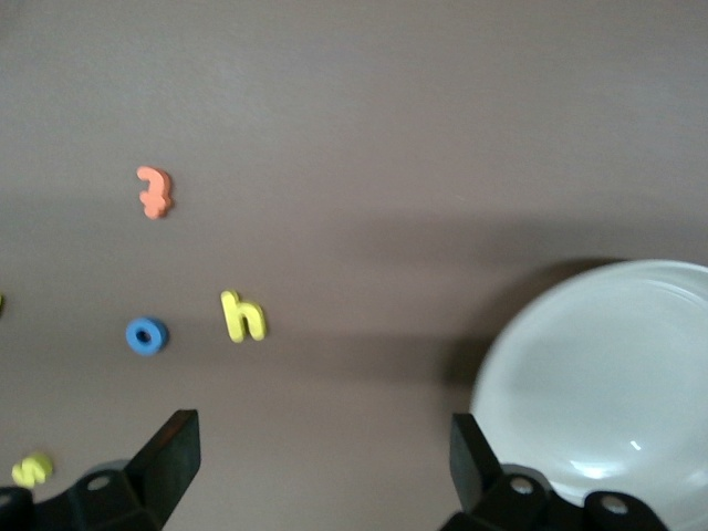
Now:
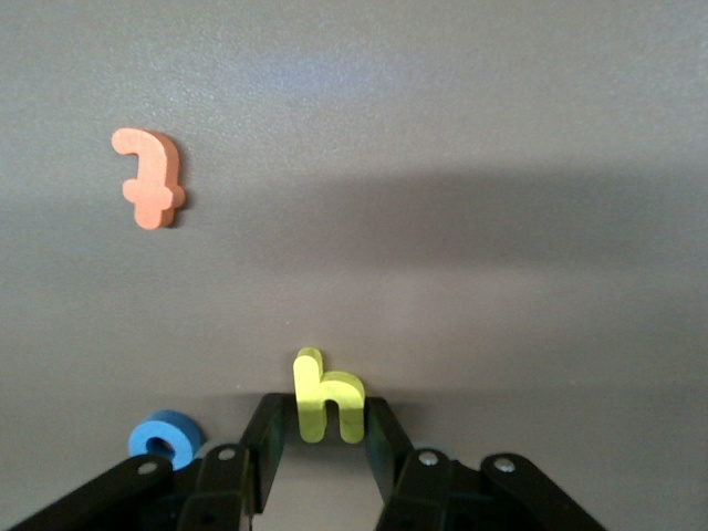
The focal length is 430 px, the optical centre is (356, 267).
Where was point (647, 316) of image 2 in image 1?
[403, 284]
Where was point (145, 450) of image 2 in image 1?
[135, 338]
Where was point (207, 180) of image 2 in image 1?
[184, 196]
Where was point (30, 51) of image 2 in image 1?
[97, 121]
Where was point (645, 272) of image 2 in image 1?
[402, 262]
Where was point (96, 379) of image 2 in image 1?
[112, 299]
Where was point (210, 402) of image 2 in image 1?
[176, 315]
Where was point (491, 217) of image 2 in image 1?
[327, 227]
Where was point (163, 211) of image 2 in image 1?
[159, 210]
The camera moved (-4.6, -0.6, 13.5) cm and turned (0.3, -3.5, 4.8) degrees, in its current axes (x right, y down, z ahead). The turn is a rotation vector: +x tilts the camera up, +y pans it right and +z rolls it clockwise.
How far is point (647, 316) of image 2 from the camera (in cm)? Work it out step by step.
Same point in image 1: (403, 284)
Lens distortion: small
With the camera's turn undone = (403, 284) rotated by (-0.3, 3.5, -4.8) degrees = (431, 281)
Shift in x = 431 − 647 = -216 px
Pixels from centre = 431 − 356 = 75 px
Depth = (focal length × move right − pixels from centre × move ahead) ÷ shift = (430 × (-4.6) − 75 × 13.5) ÷ (-216) = (-1978 − 1012.5) ÷ (-216) = -2990.5 ÷ (-216) = 13.8 cm
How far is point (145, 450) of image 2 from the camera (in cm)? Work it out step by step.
Same point in image 1: (135, 338)
Lens distortion: small
With the camera's turn undone = (135, 338) rotated by (-0.3, 3.5, -4.8) degrees = (174, 355)
Shift in y = 355 − 450 = -95 px
Pixels from centre = 355 − 267 = 88 px
Depth = (focal length × move down − pixels from centre × move ahead) ÷ shift = (430 × (-0.6) − 88 × 13.5) ÷ (-95) = (-258 − 1188) ÷ (-95) = -1446 ÷ (-95) = 15.2 cm
